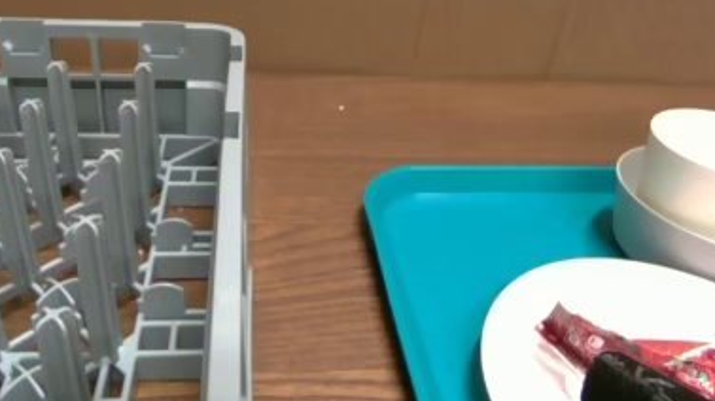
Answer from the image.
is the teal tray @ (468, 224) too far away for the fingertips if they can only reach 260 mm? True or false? True.
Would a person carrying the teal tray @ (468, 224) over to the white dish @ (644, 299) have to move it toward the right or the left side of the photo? right
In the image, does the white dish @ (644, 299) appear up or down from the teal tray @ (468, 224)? down
